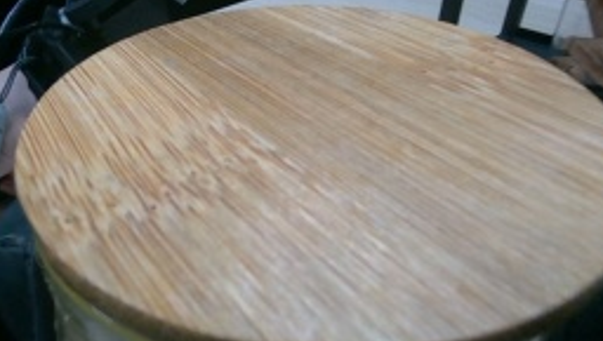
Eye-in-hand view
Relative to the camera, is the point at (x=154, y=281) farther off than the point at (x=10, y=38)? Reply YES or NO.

NO

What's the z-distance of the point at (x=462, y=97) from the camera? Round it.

9cm

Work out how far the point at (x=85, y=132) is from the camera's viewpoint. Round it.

8cm

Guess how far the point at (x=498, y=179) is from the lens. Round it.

7cm

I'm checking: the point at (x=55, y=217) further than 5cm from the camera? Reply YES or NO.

YES

